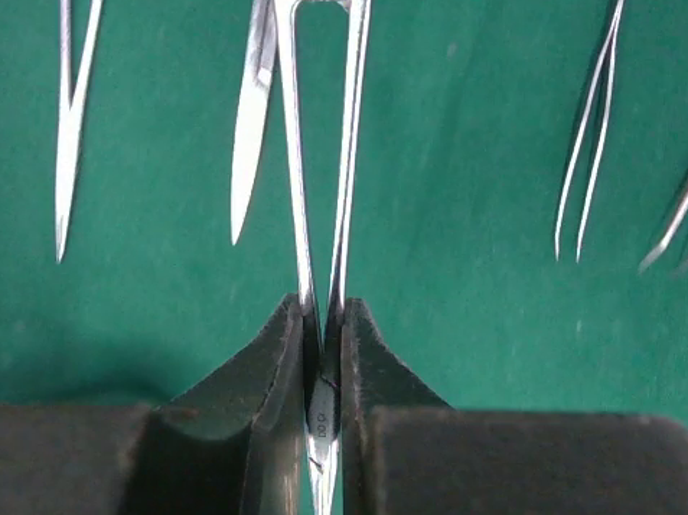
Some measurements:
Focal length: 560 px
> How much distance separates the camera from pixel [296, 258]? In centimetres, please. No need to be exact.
The depth is 23 cm.
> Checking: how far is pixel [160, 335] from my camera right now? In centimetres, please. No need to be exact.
25 cm or so.
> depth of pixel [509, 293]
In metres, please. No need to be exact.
It's 0.22 m away.
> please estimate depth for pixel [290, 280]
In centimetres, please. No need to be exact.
About 23 cm from the camera.
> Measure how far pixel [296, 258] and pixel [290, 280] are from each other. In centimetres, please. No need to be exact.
The distance is about 1 cm.
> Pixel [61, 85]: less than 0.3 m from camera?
yes
